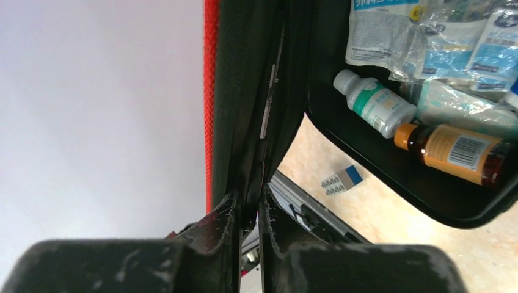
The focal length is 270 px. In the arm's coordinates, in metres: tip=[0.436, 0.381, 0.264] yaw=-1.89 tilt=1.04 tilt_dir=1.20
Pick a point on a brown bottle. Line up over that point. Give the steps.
Brown bottle: pixel (457, 151)
Where the gripper would land: (465, 81)
Error right in the picture ≈ 0.034 m (measured in the arm's xy plane; from this camera angle, the point appears left of the landing spot)
Error up in the picture ≈ -0.045 m
Picture right, in the arm's axes = (cos(yaw), sin(yaw)) = (cos(-1.89), sin(-1.89)) = (-0.314, -0.949)
Picture up, in the arm's axes = (-sin(yaw), cos(yaw)) = (0.949, -0.314)
Move = error right · picture right + error up · picture up = 0.034 · (-0.314, -0.949) + (-0.045) · (0.949, -0.314) = (-0.053, -0.018) m
New position = tip + move = (0.436, 0.381) + (-0.053, -0.018) = (0.383, 0.363) m
Length of the move = √((-0.053)² + (-0.018)²) = 0.056 m
Lined up before the move (within 0.02 m)? 0.056 ≥ 0.02, so no
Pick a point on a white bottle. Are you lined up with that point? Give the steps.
White bottle: pixel (374, 103)
Where the gripper would land: (465, 81)
Error right in the picture ≈ -0.062 m
Error up in the picture ≈ -0.060 m
Picture right, in the arm's axes = (cos(yaw), sin(yaw)) = (cos(-1.89), sin(-1.89)) = (-0.314, -0.949)
Picture up, in the arm's axes = (-sin(yaw), cos(yaw)) = (0.949, -0.314)
Move = error right · picture right + error up · picture up = -0.062 · (-0.314, -0.949) + (-0.060) · (0.949, -0.314) = (-0.037, 0.078) m
New position = tip + move = (0.436, 0.381) + (-0.037, 0.078) = (0.399, 0.459) m
Length of the move = √((-0.037)² + 0.078²) = 0.086 m
Lined up (within 0.02 m)? 0.086 ≥ 0.02, so no
